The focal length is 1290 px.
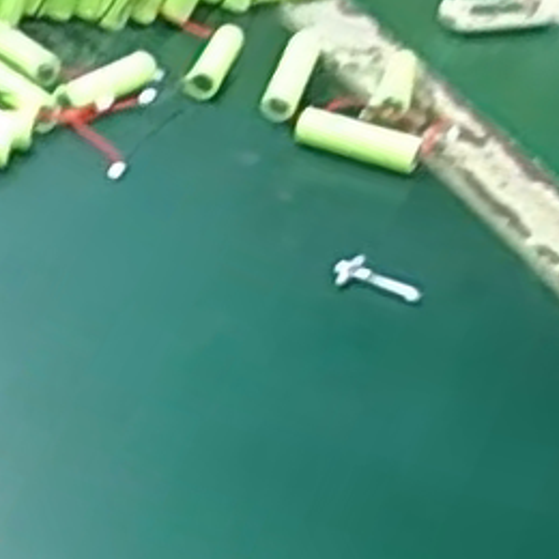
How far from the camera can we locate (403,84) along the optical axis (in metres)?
0.60

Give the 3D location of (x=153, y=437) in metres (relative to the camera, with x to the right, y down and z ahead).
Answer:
(-0.037, 0.046, 0.377)

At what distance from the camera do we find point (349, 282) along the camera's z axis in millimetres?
454

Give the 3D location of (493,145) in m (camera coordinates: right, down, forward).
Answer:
(0.089, -0.057, 0.553)

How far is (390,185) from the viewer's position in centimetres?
52.8

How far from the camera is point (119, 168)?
491 millimetres

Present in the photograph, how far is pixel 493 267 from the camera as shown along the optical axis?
476 mm

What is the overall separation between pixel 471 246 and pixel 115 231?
13.2 centimetres

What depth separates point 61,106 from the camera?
0.52 meters

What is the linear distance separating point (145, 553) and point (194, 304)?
0.393 feet

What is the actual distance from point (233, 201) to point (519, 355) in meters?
0.12

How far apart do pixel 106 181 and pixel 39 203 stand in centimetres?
3.1

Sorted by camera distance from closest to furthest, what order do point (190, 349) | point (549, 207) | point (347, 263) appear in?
point (190, 349), point (347, 263), point (549, 207)

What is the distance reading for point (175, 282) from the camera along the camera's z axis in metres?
0.45

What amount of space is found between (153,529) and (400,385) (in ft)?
0.35

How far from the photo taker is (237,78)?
584mm

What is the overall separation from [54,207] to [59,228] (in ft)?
0.04

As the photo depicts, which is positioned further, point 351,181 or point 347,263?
point 351,181

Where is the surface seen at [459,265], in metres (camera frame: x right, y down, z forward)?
(0.064, -0.005, 0.468)

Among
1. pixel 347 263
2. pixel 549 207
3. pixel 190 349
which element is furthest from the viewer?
pixel 549 207

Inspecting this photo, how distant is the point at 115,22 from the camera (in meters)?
0.59

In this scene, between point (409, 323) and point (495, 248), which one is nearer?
point (409, 323)

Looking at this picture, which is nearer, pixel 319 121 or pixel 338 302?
pixel 338 302
